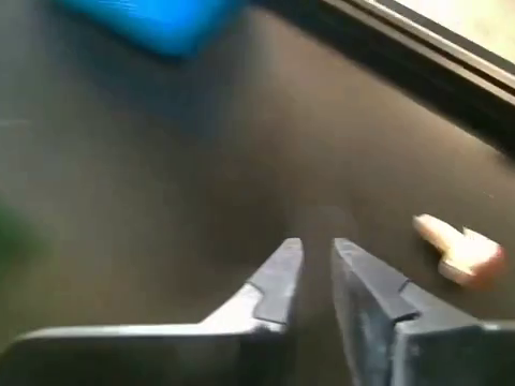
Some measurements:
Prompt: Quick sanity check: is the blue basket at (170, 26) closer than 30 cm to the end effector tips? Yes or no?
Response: Yes.

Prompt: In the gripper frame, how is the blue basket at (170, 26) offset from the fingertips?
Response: Left 7.9 cm, up 7.6 cm and forward 12.3 cm.

